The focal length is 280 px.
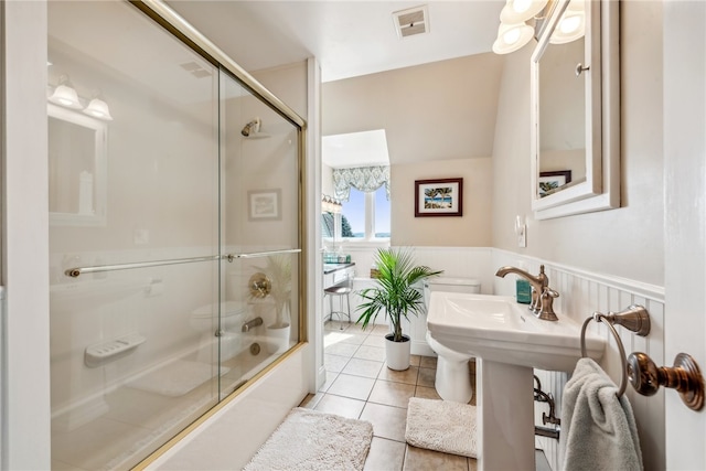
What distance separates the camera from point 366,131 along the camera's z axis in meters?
2.81

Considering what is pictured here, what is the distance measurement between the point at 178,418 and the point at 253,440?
1.27 ft

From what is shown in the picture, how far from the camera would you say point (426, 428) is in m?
1.64

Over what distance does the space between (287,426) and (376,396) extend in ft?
2.15

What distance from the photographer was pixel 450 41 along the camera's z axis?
68.9 inches

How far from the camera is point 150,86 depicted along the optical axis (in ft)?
5.52

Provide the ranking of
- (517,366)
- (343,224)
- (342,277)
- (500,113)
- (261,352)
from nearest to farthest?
1. (517,366)
2. (261,352)
3. (500,113)
4. (342,277)
5. (343,224)

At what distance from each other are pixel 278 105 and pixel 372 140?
141 cm

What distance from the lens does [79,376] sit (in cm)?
124

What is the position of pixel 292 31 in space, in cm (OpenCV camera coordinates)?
(-36, -122, 169)

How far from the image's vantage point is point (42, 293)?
0.74m

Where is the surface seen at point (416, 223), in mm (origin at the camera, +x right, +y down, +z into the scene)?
(641, -123, 2848)

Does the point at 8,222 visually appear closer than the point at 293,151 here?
Yes

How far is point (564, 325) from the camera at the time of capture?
3.22 feet

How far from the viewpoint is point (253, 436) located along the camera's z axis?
1458 millimetres

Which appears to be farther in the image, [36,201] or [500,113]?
[500,113]

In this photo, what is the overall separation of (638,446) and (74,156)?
207cm

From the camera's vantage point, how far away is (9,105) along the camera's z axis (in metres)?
0.67

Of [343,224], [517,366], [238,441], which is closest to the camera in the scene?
[517,366]

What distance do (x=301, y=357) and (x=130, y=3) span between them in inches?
79.3

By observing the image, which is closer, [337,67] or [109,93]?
[109,93]

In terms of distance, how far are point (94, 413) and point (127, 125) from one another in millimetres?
1429

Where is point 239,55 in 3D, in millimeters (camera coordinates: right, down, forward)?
(-778, -1237, 1939)
